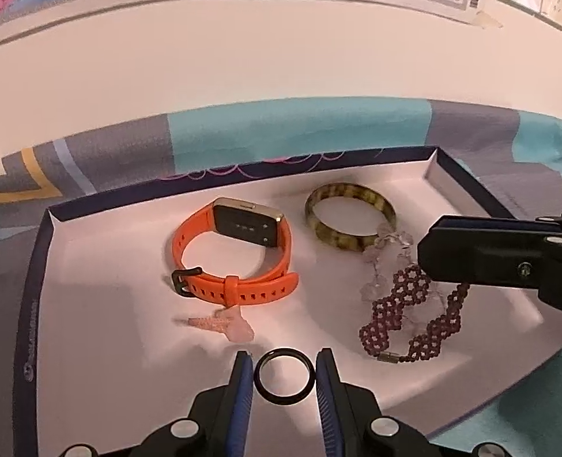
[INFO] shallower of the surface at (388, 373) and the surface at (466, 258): the surface at (466, 258)
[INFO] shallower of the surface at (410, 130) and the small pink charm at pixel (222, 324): the small pink charm at pixel (222, 324)
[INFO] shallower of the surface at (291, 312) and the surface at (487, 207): the surface at (291, 312)
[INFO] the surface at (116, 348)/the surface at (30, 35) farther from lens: the surface at (30, 35)
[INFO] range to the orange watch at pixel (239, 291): 0.170 m
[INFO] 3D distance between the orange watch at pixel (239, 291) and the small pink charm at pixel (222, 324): 0.018 m
